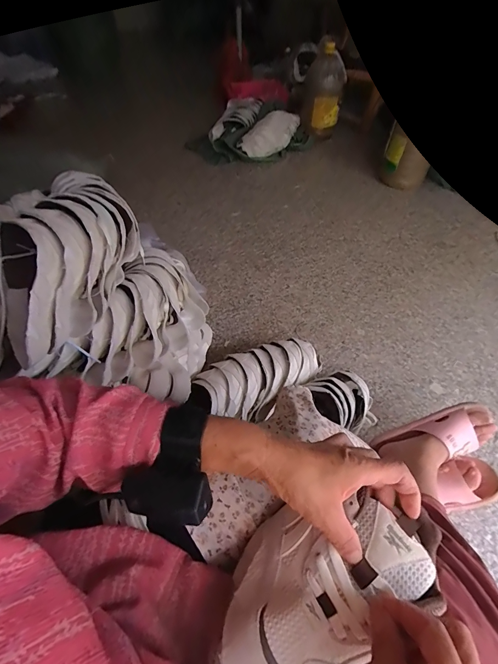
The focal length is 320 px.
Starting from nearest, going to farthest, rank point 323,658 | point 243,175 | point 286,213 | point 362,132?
point 323,658 → point 286,213 → point 243,175 → point 362,132

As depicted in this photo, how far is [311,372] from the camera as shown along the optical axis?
2.586ft

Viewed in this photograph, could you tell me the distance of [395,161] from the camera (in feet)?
4.46

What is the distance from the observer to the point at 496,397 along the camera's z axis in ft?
2.76

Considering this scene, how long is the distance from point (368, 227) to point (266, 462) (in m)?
1.21

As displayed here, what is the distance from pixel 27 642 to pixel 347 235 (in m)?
1.28

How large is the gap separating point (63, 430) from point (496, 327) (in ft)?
3.78

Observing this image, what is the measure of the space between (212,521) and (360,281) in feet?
3.05

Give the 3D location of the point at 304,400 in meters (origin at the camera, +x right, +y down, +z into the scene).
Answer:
(0.074, 0.092, 0.425)

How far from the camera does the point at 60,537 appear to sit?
0.946 ft

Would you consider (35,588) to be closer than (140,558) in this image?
Yes

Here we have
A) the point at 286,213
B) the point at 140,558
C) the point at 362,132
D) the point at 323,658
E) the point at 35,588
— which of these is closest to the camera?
the point at 35,588

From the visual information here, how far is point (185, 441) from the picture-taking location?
269 mm

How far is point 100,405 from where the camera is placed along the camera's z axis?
0.27m

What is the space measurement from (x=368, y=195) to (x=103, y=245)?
1265mm

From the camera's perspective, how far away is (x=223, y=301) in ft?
3.31

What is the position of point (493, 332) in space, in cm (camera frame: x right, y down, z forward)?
(73.6, 0.1, 96.2)

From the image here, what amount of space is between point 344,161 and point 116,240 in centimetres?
138.1

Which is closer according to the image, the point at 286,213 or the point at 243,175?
the point at 286,213

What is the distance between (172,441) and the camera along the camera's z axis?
270mm

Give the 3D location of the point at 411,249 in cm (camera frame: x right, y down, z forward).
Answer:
(60.4, -30.6, 118.5)

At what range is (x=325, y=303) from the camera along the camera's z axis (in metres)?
1.02

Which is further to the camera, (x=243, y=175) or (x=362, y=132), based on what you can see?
(x=362, y=132)
